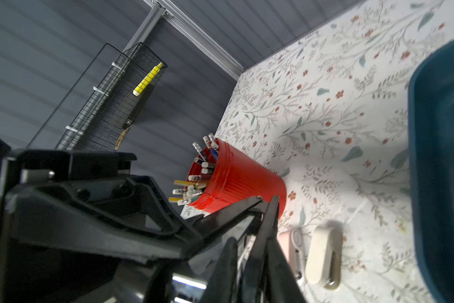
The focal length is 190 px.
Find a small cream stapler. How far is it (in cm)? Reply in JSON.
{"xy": [322, 273], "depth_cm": 21.7}
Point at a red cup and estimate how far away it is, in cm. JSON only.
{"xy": [241, 179], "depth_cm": 29.3}
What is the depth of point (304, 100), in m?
0.43
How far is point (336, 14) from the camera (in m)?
0.51
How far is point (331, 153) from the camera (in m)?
0.32
